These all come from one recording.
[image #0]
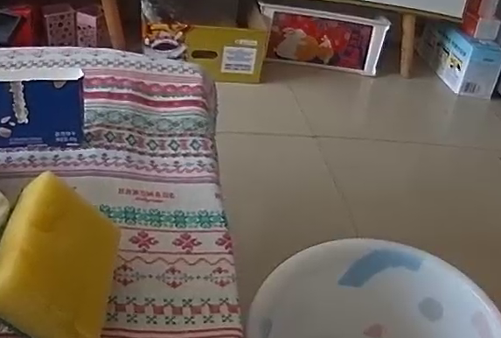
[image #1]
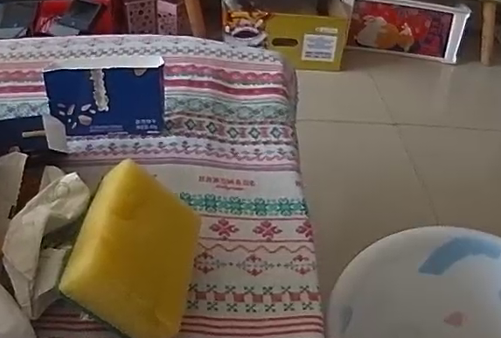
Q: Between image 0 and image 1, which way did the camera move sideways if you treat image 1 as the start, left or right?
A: Right
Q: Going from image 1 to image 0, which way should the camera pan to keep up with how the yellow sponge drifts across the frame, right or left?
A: Left
